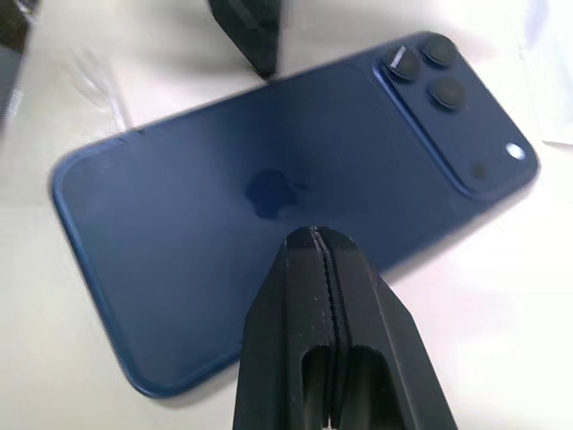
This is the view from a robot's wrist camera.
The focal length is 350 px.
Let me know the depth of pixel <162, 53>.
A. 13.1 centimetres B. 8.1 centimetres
A.
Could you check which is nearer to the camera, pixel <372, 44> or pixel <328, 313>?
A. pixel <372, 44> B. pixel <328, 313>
B.
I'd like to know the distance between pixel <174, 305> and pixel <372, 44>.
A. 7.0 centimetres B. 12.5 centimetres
B.
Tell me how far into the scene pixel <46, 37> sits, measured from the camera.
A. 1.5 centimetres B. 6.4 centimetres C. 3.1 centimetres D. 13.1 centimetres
D.
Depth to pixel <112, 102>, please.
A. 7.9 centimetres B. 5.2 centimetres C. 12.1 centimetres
C.
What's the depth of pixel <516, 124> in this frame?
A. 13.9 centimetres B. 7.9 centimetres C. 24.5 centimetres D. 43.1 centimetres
A.
